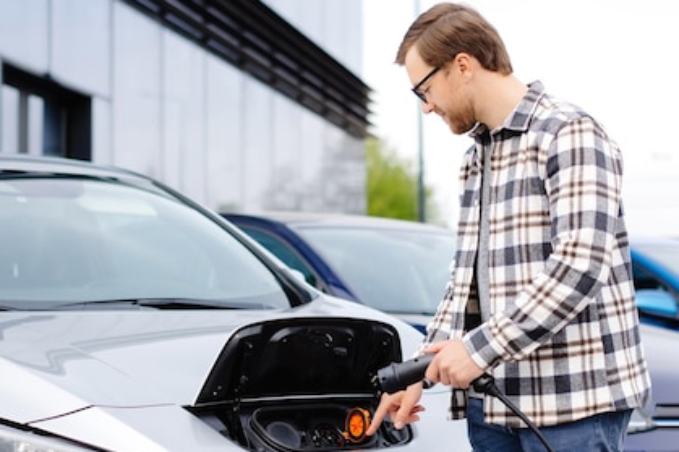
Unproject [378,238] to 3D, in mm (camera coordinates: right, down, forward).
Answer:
(191, 64, 5638)

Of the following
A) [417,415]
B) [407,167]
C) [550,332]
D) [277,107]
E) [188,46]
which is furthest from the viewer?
[407,167]

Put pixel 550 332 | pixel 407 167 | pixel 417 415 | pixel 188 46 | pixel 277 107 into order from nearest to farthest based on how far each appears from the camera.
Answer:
pixel 550 332, pixel 417 415, pixel 188 46, pixel 277 107, pixel 407 167

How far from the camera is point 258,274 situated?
3.70 meters

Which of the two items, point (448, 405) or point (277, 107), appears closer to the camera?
point (448, 405)

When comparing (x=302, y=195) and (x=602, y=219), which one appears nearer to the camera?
(x=602, y=219)

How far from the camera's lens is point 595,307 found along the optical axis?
88.5 inches

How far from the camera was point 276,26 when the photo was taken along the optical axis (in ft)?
66.1

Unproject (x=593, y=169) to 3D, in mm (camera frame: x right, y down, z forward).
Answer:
(478, -107, 2169)

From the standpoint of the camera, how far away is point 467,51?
90.1 inches

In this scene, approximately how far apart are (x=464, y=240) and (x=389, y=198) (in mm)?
52876

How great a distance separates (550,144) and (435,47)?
304 mm

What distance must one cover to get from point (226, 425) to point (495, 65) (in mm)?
922

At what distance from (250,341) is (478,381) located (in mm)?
481

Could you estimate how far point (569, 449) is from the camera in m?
2.22

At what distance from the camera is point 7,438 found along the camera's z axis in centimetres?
217

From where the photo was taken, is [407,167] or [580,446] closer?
[580,446]

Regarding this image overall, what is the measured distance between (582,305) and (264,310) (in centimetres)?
137

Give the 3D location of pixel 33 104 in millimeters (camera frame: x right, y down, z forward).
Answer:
(-3492, -1388, 12832)

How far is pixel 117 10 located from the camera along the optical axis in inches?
575

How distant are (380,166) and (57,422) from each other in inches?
2174

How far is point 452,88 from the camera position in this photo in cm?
232

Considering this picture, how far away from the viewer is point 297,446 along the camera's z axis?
235 centimetres
